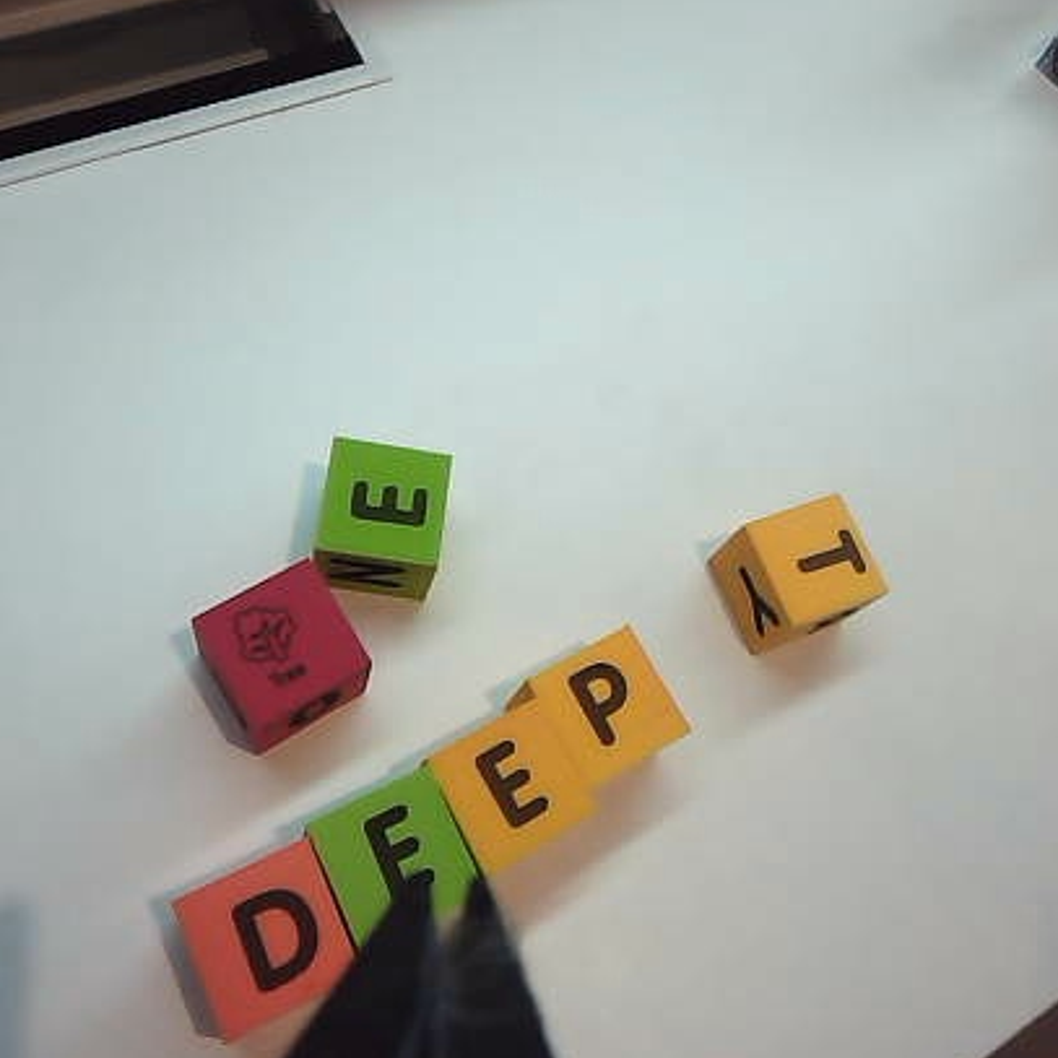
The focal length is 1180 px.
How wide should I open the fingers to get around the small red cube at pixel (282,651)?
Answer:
It's about 5.8 centimeters across.
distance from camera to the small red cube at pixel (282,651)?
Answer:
The depth is 45.3 centimeters.
